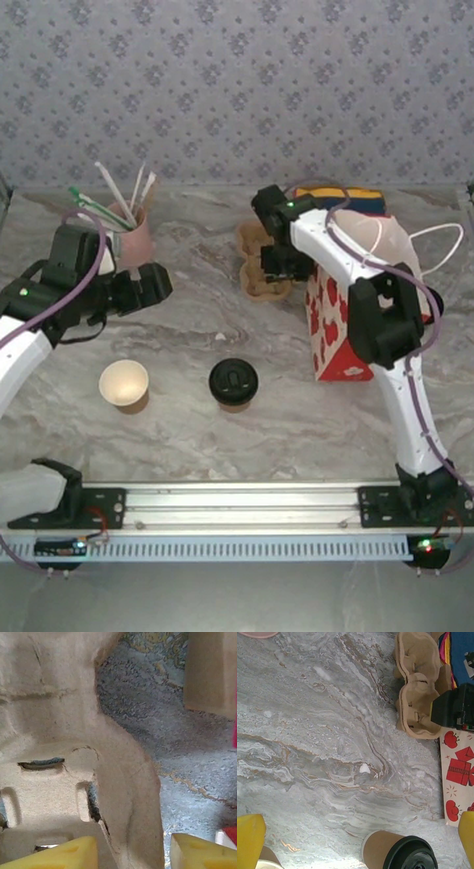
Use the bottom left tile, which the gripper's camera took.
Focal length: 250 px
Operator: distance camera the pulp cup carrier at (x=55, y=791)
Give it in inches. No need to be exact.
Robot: Its depth is about 5 in.
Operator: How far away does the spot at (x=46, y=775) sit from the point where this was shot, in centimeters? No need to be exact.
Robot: Estimated at 12 cm.
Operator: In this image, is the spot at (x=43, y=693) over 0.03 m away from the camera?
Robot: yes
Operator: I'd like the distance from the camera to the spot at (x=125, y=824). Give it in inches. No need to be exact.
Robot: 3 in.
